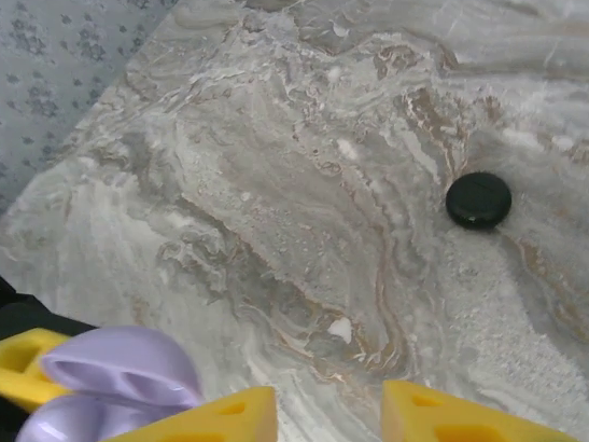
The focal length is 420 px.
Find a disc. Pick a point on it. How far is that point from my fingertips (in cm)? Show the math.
Where the fingertips would meet: pixel (328, 402), depth ≈ 9.3 cm
Disc: pixel (478, 199), depth ≈ 32.3 cm
Ahead = object depth − fingertip depth = 32.3 − 9.3 = 23.0 cm
Right of the fingertips ≈ 11.8 cm
Down from the fingertips ≈ -6.9 cm
Total distance = √(ahead² + right² + down²) = √(23.0² + 11.8² + (-6.9)²) = 26.8 cm
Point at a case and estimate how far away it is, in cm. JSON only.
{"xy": [117, 388], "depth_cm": 11.5}
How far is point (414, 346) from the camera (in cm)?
31.1
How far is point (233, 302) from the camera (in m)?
0.384
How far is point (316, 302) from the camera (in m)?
0.355
